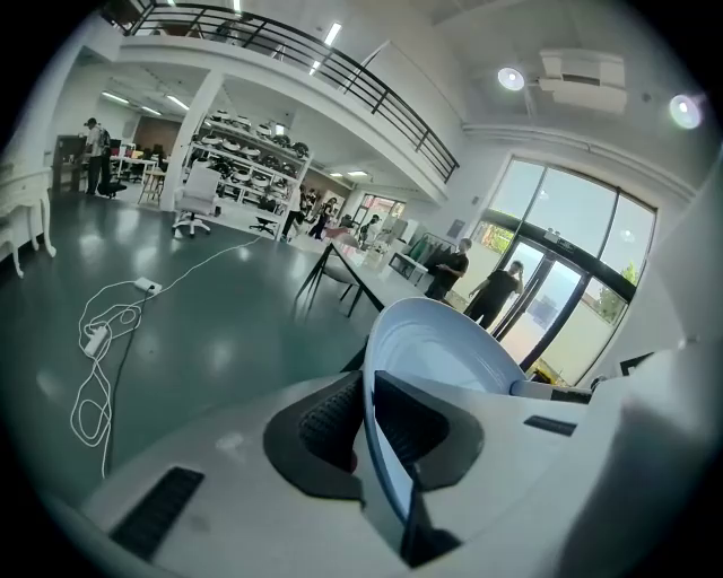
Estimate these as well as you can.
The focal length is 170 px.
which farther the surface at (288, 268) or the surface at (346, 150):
The surface at (346, 150).
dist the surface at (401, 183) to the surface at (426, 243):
221 cm.
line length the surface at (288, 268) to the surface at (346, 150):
365 cm.
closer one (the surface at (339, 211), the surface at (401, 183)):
The surface at (401, 183).
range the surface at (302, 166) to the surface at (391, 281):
283 cm.
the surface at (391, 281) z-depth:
118 cm.
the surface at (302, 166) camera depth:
254 cm.
